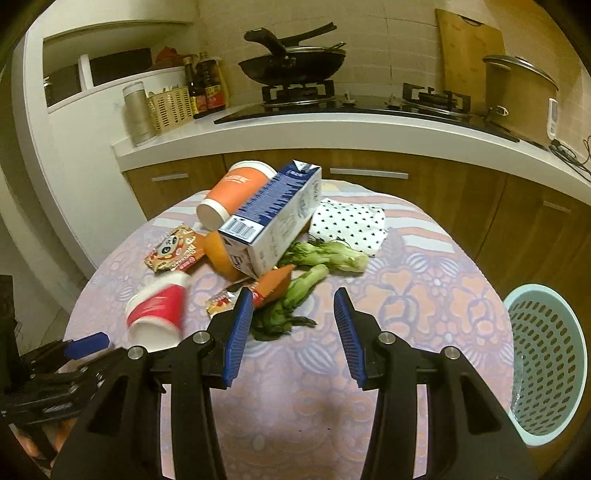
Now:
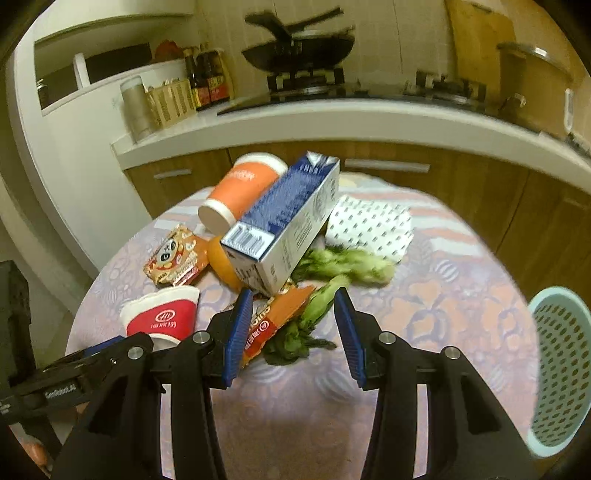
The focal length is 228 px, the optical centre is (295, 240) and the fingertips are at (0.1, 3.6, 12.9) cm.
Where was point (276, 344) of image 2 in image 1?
[263, 319]
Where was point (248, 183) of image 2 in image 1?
[241, 185]
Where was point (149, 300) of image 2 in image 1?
[150, 285]
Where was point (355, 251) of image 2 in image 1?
[333, 244]
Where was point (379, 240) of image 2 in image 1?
[356, 236]
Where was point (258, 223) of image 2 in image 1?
[249, 216]
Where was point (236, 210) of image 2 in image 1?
[231, 208]
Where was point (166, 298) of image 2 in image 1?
[164, 285]
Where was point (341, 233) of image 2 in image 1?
[322, 230]
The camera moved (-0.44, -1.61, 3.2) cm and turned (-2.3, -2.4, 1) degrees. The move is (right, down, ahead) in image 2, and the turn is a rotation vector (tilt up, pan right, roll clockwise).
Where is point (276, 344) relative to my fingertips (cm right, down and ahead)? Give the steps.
In image 1: (263, 319)
Lens distortion: too large to triangulate
Depth ≈ 15.3 cm
Right of the camera ≈ -1.4 cm
Down from the camera ≈ 7.5 cm
From the fingertips = (right, down, depth) - fingertips = (-1.4, 7.5, 15.3) - (0.1, 3.6, 12.9) = (-1.5, 3.9, 2.4) cm
Would the fingertips close on that exact spot? no
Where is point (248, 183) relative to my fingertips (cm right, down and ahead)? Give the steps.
In image 1: (241, 185)
Lens distortion: small
With the camera's turn undone = (241, 185) rotated by (2.3, 2.4, -1) degrees = (249, 177)
Parallax in y = 177 - 183 = -6 px, too small to triangulate
Depth ≈ 27.1 cm
Right of the camera ≈ -5.9 cm
Down from the camera ≈ -7.1 cm
From the fingertips = (right, down, depth) - fingertips = (-5.9, -7.1, 27.1) - (0.1, 3.6, 12.9) = (-6.0, -10.7, 14.2) cm
Would the fingertips close on that exact spot? no
